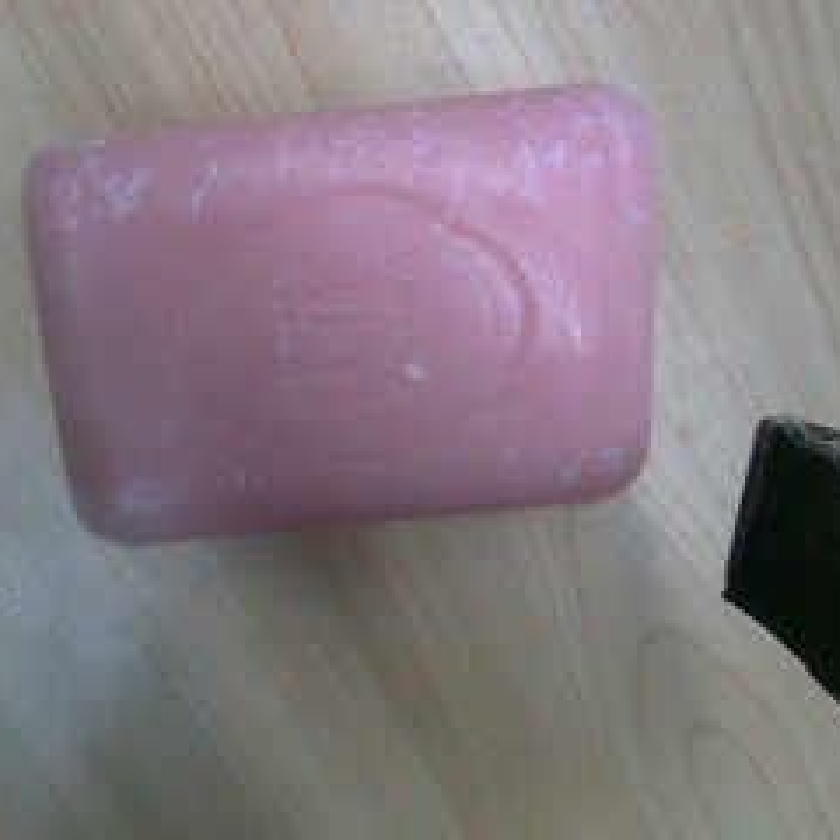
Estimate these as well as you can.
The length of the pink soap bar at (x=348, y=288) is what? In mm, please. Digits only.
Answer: 74
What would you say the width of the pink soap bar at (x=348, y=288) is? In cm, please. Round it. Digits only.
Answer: 5
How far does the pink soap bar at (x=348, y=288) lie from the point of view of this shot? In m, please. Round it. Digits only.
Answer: 0.09
